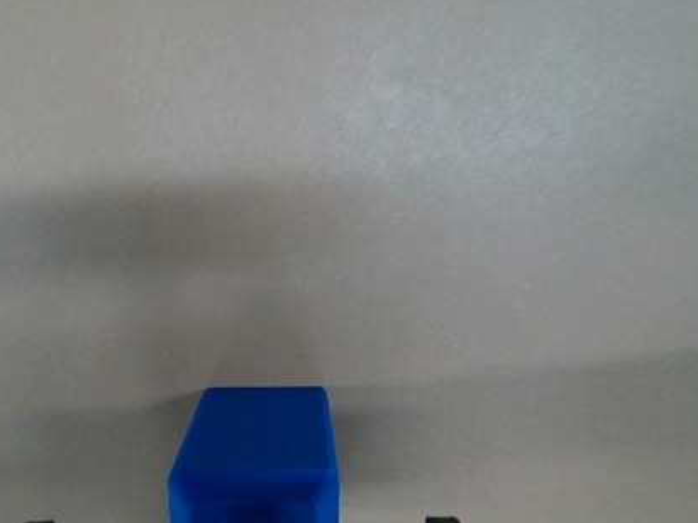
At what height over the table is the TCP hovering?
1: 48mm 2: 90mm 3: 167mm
2

